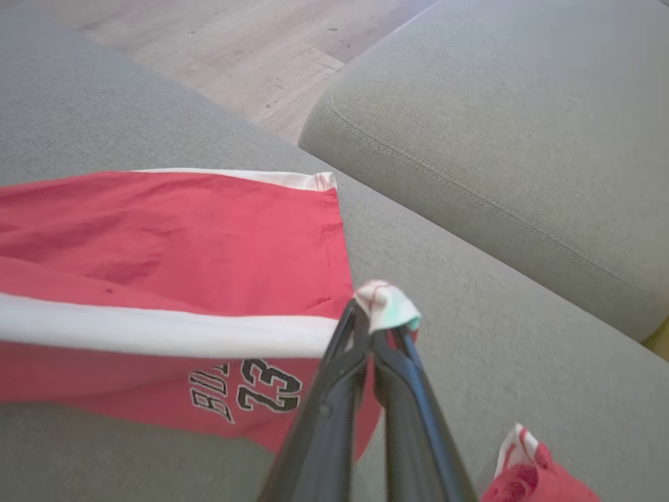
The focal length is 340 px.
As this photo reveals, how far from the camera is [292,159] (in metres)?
0.365

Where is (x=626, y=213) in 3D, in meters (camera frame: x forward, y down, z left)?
(0.399, -0.049, -0.367)

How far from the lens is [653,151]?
1.556 feet

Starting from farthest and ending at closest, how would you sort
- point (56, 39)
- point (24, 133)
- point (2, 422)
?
point (56, 39), point (24, 133), point (2, 422)

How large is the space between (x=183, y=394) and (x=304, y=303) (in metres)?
0.096

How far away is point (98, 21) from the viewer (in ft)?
3.616

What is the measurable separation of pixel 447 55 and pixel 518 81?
0.112m

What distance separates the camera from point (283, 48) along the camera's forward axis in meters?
1.130

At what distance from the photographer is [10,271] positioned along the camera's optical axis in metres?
0.206

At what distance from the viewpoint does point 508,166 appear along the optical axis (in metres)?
0.415

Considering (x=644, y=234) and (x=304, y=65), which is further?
(x=304, y=65)

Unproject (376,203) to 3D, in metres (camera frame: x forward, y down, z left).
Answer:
(0.344, -0.046, -0.042)

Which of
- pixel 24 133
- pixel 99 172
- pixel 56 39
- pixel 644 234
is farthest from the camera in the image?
pixel 56 39

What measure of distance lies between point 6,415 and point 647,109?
85.8 cm

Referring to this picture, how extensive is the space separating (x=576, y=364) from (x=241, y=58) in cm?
116.2

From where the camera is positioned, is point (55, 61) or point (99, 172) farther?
point (55, 61)

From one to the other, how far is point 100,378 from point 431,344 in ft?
0.671

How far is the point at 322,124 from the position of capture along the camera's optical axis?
48.1 cm

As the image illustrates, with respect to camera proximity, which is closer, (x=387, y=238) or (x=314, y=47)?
(x=387, y=238)

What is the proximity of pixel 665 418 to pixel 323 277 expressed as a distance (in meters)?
0.316

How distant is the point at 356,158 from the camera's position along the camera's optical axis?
463mm

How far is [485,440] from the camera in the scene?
0.707 ft

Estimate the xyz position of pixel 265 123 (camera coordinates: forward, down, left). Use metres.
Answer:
(0.952, -0.336, 0.180)
